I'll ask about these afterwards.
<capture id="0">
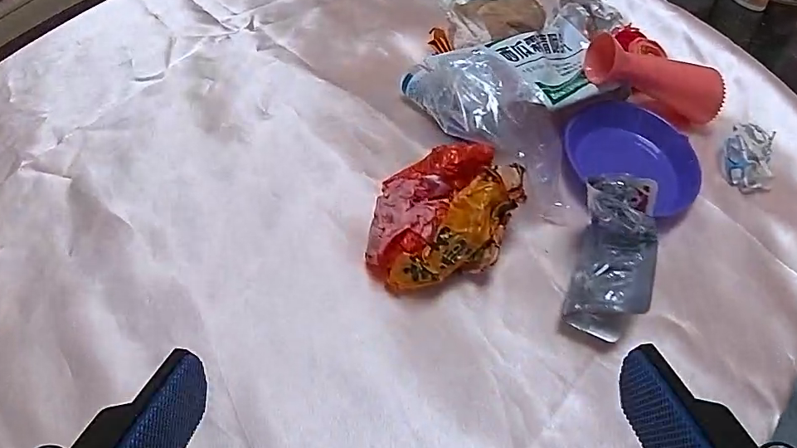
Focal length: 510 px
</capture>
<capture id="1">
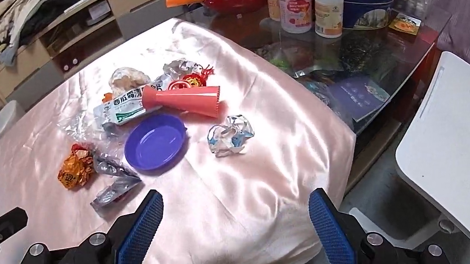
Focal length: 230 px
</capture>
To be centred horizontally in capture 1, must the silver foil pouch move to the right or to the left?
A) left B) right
B)

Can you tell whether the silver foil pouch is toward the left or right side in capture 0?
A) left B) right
B)

